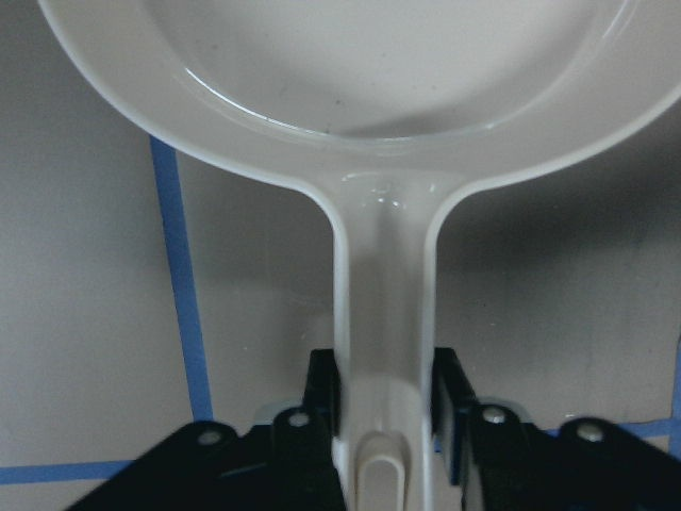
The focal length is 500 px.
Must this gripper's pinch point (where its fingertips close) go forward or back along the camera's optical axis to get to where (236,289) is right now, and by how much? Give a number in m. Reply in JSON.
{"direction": "forward", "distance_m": 0.066}

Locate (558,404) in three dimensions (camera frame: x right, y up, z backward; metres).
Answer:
(0.103, -0.074, -0.246)

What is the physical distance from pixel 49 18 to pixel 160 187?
0.082 meters

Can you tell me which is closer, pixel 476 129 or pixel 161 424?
pixel 476 129

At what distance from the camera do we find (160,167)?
0.693ft

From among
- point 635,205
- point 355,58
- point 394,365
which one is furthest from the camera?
point 635,205

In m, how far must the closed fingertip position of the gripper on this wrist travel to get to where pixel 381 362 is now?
0.005

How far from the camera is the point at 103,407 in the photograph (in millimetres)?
236

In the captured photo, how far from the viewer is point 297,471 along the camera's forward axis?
0.087 meters

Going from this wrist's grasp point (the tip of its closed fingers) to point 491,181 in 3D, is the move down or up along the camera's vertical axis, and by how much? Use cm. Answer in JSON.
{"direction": "up", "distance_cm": 6.0}

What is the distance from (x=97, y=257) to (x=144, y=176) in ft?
0.139

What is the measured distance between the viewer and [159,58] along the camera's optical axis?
176 millimetres

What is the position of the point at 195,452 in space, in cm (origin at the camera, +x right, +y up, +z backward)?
(-3.0, -3.9, -9.8)

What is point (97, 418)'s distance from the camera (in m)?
0.237

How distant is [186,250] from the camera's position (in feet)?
0.722

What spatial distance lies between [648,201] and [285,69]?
16.9 centimetres

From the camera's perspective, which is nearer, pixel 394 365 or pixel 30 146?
pixel 394 365

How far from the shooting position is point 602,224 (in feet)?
0.738

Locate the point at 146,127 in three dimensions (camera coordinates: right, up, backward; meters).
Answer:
(-0.059, 0.037, -0.145)

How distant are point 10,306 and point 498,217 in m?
0.222

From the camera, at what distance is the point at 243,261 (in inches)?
8.75

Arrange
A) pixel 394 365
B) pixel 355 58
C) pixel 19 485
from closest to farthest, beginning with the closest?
pixel 394 365 → pixel 355 58 → pixel 19 485

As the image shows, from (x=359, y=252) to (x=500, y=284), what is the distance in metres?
0.100

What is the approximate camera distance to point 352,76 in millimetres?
190

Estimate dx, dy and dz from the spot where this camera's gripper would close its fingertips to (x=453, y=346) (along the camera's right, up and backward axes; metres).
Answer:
(0.038, -0.005, -0.076)

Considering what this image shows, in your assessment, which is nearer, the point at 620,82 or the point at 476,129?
the point at 620,82

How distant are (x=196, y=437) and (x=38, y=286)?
0.162 m
